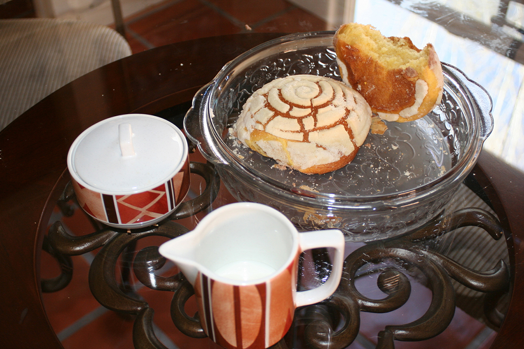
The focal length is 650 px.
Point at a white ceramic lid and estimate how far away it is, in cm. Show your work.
Location: (127, 154)
Edge pixels: (67, 164), (186, 144)
Span in the image = sqrt((186 - 67)**2 + (164 - 144)**2) = 121 px
True span ~ 9.3 cm
Depth = focal length * true span / span in the image = 650 * 9.3 / 121 = 50.0 cm
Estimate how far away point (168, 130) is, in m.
0.520
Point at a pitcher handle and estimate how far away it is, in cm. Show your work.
Location: (337, 264)
Edge pixels: (316, 302), (328, 229)
Span in the image = sqrt((328 - 316)**2 + (302 - 229)**2) = 74 px
True span ~ 4.8 cm
Depth = focal length * true span / span in the image = 650 * 4.8 / 74 = 42.2 cm
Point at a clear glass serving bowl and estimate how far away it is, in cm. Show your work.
Location: (377, 167)
Edge pixels: (184, 119), (467, 172)
Span in the image = sqrt((467 - 184)**2 + (172 - 119)**2) = 288 px
True span ~ 25.7 cm
Depth = focal length * true span / span in the image = 650 * 25.7 / 288 = 58.0 cm
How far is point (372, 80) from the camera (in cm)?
58.8
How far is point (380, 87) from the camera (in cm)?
58.6
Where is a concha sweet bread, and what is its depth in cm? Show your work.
Location: (305, 123)
Edge pixels: (237, 120), (369, 126)
Span in the image = sqrt((369 - 237)**2 + (126 - 120)**2) = 132 px
True span ~ 11.8 cm
Depth = focal length * true span / span in the image = 650 * 11.8 / 132 = 58.1 cm
